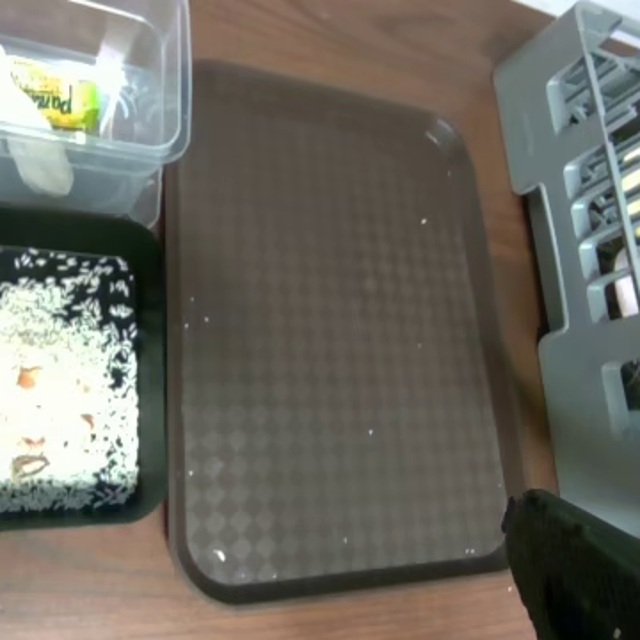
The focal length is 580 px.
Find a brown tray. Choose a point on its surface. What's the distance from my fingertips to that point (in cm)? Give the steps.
Where the fingertips would meet: pixel (237, 524), depth: about 9.5 cm
Brown tray: pixel (347, 470), depth: about 42.1 cm
Ahead = object depth - fingertip depth = 42.1 - 9.5 = 32.6 cm
Right of the fingertips: about 7.7 cm
Down from the fingertips: about 7.5 cm
Total distance = sqrt(ahead^2 + right^2 + down^2) = sqrt(32.6^2 + 7.7^2 + 7.5^2) = 34.3 cm
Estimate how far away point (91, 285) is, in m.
0.388
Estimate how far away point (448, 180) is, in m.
0.546
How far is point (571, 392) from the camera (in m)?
0.495
